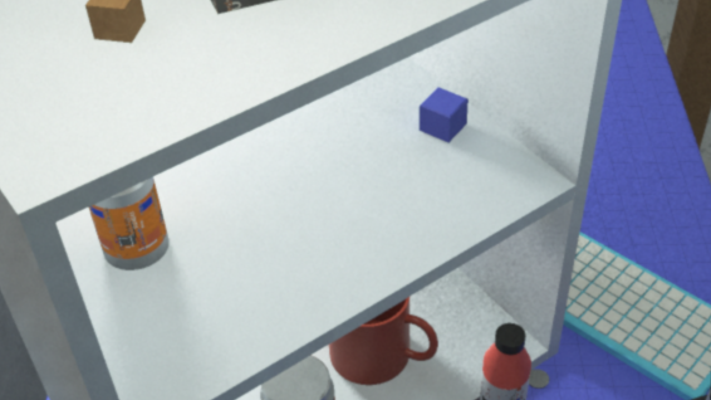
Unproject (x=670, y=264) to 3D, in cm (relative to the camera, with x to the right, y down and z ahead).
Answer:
(38.9, 8.0, 121.8)

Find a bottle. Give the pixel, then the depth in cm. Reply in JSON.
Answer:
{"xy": [505, 380], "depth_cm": 98.5}

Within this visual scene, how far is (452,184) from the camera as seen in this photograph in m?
0.937

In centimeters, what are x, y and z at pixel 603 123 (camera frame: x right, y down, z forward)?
(35.4, -10.8, 141.1)

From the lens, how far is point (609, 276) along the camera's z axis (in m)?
1.186

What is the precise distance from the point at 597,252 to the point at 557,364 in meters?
0.170

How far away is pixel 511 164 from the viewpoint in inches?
37.58

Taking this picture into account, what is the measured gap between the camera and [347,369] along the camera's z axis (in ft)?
3.533

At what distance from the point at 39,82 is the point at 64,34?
0.173ft

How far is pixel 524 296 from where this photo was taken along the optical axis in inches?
43.32

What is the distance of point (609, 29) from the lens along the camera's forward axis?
0.813 m

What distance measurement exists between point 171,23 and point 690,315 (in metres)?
0.732

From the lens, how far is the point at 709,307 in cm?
115.0

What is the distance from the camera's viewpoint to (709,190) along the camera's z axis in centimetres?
130.8
